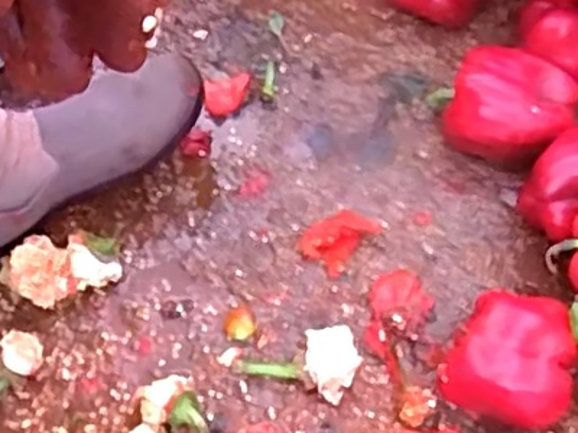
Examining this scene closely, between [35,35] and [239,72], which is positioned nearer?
[35,35]

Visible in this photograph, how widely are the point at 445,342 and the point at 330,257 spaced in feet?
0.342

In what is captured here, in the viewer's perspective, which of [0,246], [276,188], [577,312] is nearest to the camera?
[577,312]

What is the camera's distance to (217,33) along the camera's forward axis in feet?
2.453

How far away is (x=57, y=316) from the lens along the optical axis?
0.639 m

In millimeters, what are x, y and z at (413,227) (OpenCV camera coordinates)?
(96, 8, 669)

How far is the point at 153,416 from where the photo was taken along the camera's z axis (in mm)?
583

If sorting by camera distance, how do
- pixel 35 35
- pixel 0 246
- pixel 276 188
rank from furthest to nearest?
pixel 276 188
pixel 0 246
pixel 35 35

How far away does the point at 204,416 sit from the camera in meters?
0.593

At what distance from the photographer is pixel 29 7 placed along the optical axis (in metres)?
0.255

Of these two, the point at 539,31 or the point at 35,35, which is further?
the point at 539,31

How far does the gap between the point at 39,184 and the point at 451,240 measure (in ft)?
1.013

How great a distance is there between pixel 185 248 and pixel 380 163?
0.557ft

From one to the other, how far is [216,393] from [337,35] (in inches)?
12.92

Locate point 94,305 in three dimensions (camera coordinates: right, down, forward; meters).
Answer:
(-0.147, 0.067, 0.641)

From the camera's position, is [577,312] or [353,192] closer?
[577,312]

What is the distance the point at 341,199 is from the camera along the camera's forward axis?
679mm

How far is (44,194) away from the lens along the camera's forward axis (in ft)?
1.973

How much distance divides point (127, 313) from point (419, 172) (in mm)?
253

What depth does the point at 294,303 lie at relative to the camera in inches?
25.25

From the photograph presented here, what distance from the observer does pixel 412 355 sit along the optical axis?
0.616 metres

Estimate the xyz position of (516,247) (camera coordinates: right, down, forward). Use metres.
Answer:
(0.170, 0.024, 0.659)

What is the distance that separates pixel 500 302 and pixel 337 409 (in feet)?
0.443
